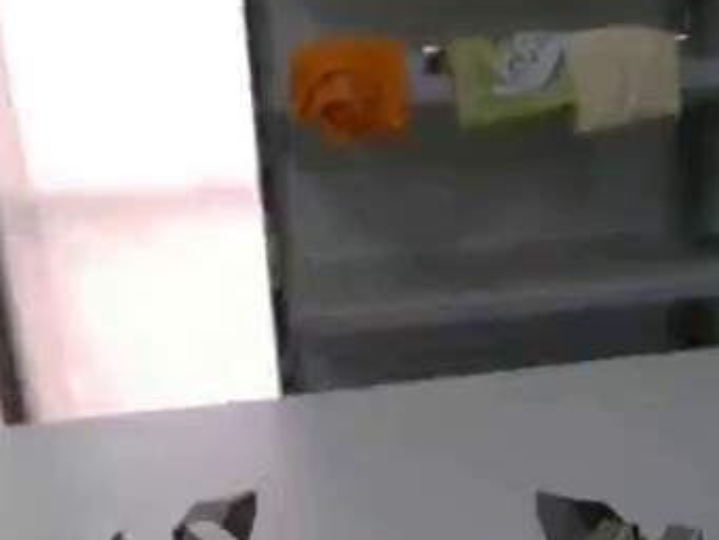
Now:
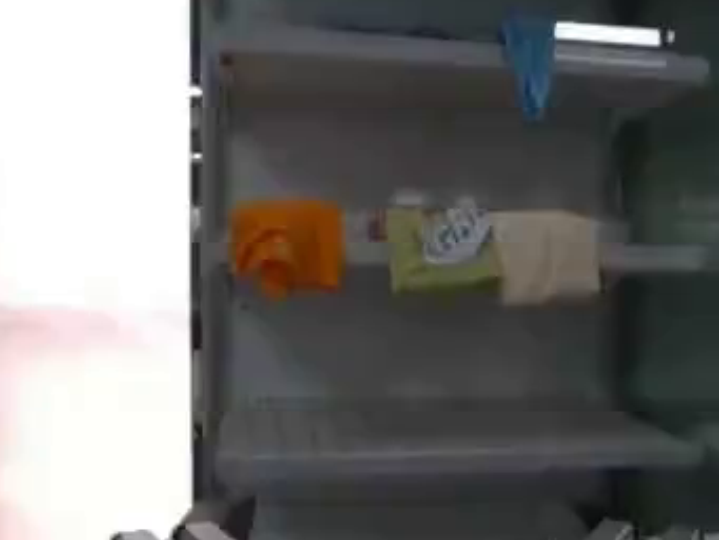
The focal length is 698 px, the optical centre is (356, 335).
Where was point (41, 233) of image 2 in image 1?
[78, 110]
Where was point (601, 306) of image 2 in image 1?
[669, 138]
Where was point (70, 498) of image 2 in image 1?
[141, 378]
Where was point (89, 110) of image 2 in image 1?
out of view
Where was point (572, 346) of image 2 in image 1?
[639, 184]
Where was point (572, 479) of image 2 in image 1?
[641, 321]
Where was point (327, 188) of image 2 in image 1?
[374, 32]
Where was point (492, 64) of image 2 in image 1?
out of view
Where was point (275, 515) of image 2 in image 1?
[346, 376]
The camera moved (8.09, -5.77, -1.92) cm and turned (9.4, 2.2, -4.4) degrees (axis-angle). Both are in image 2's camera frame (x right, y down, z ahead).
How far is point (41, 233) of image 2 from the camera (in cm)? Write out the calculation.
In image 1: (78, 110)
Lens distortion: small
With the camera's turn undone = (78, 110) rotated by (-9.4, -2.2, 4.4) degrees = (72, 208)
Parallax in x = 72 − 41 = 31 px
Pixels from centre = 72 − 356 = -284 px
Depth = (focal length × move right − pixels from centre × move ahead) / parallax = (698 × 8.09 − (-284) × (-1.92)) / 31 = (5646.82 − 545.28) / 31 = 5101.54 / 31 = 164.6 cm
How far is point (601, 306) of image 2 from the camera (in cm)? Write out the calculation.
In image 1: (669, 138)
Lens distortion: small
With the camera's turn undone = (669, 138) rotated by (-9.4, -2.2, 4.4) degrees = (638, 281)
Parallax in x = 638 − 601 = 37 px
Pixels from centre = 638 − 356 = 282 px
Depth = (focal length × move right − pixels from centre × move ahead) / parallax = (698 × 8.09 − 282 × (-1.92)) / 37 = (5646.82 − (-541.44)) / 37 = 6188.26 / 37 = 167.3 cm
